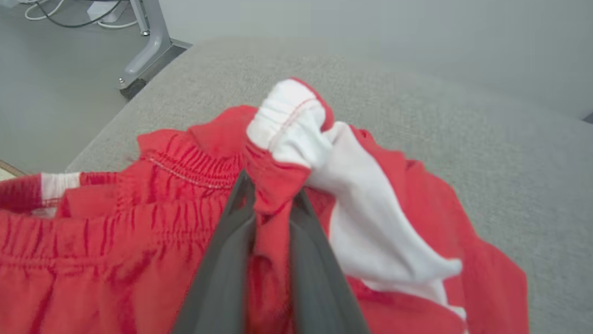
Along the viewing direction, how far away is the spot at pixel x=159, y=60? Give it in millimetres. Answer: 741 mm
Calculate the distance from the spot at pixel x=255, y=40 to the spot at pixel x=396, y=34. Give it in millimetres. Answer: 346 mm
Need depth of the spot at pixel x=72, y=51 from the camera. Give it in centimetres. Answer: 75.6 cm
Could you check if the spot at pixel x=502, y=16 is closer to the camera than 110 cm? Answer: yes
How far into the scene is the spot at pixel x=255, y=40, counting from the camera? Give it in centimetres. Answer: 29.8 cm
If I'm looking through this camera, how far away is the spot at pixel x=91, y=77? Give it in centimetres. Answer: 71.0 cm
